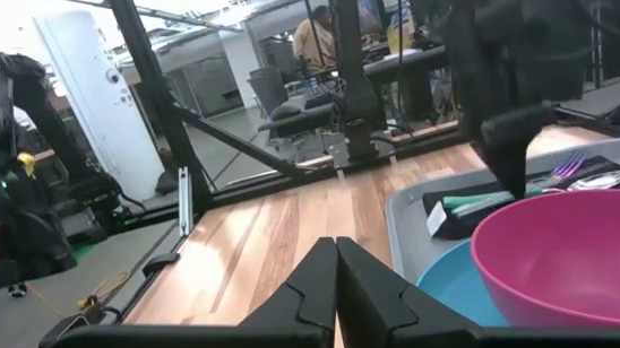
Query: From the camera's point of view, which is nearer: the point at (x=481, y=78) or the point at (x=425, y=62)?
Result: the point at (x=481, y=78)
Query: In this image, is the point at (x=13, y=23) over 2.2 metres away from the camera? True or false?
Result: true
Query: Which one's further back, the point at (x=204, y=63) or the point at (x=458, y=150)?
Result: the point at (x=204, y=63)
